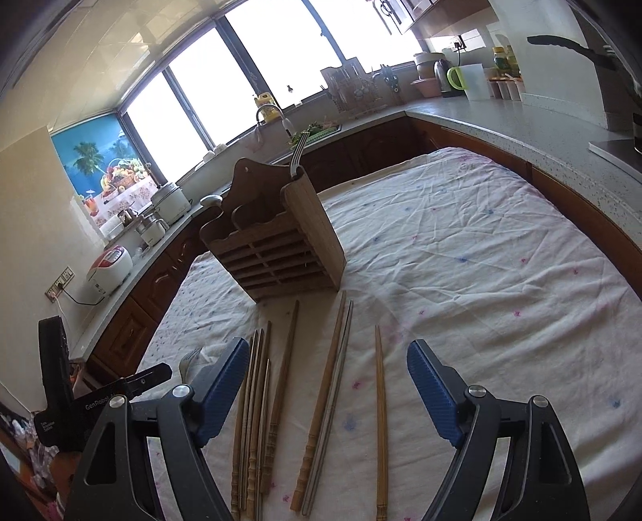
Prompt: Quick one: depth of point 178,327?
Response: 425 millimeters

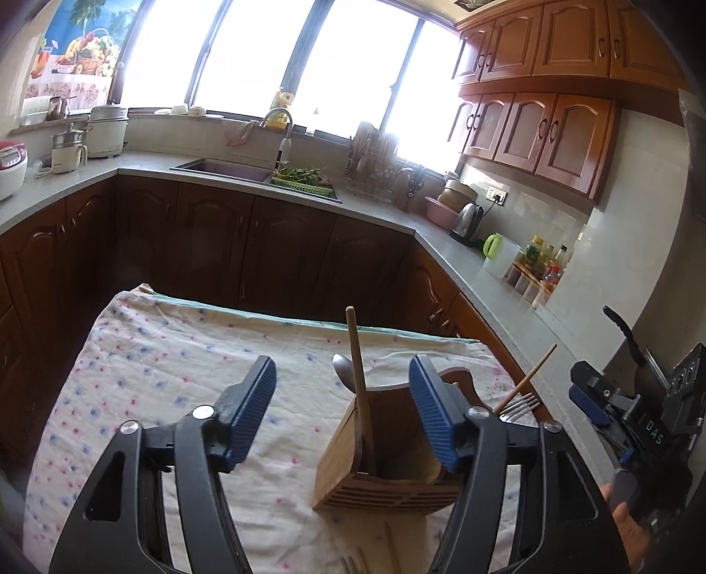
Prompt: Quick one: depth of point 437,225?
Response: 1495 millimeters

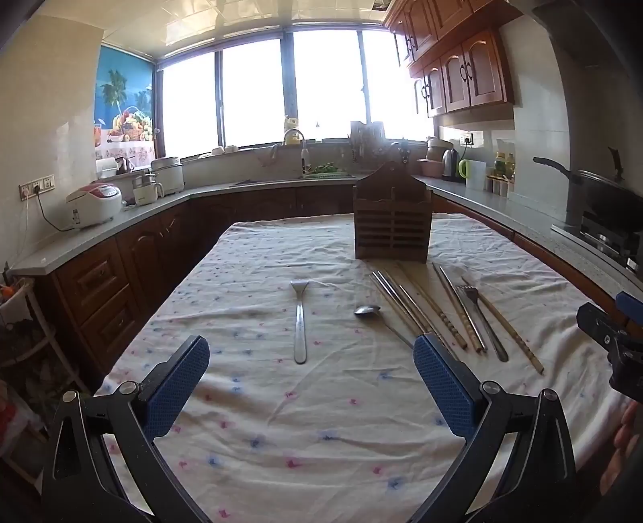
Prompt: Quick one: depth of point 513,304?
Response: 282 millimeters

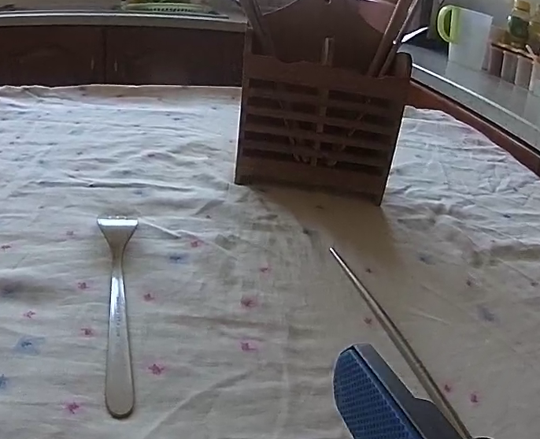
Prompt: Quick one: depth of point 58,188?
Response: 372 millimeters

